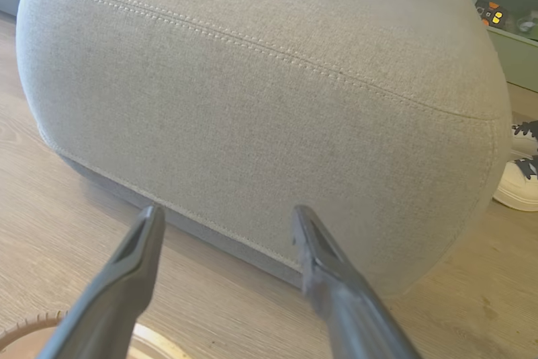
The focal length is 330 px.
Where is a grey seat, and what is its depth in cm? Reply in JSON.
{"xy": [262, 77], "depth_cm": 28.6}
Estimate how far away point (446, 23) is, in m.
0.332
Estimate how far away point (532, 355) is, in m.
0.471
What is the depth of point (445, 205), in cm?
28.1
